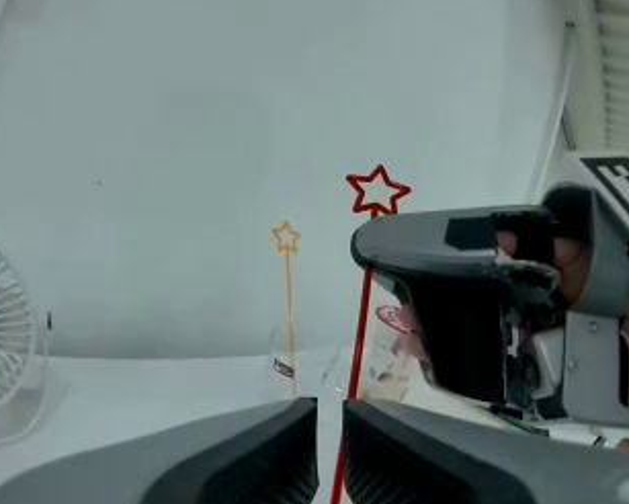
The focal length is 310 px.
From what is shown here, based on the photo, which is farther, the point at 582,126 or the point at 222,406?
the point at 582,126

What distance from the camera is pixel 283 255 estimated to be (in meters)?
0.572

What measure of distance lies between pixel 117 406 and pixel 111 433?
38 mm

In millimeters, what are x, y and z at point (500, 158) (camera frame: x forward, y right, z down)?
(1060, 722, -365)

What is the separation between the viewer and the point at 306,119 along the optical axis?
0.501 m

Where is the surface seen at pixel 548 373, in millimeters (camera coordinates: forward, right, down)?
(110, 101, 54)

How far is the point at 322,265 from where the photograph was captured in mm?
641

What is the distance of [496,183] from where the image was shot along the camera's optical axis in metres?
1.109

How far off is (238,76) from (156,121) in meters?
0.135

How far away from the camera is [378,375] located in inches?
14.96

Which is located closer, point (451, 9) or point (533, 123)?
point (451, 9)

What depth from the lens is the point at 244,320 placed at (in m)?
0.561

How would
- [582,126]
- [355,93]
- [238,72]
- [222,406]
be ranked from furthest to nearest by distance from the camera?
[582,126] → [355,93] → [238,72] → [222,406]

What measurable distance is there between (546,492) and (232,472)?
0.230ft

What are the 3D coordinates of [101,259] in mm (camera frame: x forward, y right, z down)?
(382, -291, 10)

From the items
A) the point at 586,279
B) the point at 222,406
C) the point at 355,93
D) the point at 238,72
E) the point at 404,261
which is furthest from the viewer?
the point at 355,93

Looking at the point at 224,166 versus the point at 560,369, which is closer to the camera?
the point at 560,369

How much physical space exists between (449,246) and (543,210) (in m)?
0.055

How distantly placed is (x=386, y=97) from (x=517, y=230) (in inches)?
21.66

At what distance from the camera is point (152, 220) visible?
1.349 feet

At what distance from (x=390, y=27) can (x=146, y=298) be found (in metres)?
0.664

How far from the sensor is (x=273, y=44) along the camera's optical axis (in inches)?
16.57

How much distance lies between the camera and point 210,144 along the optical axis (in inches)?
16.71
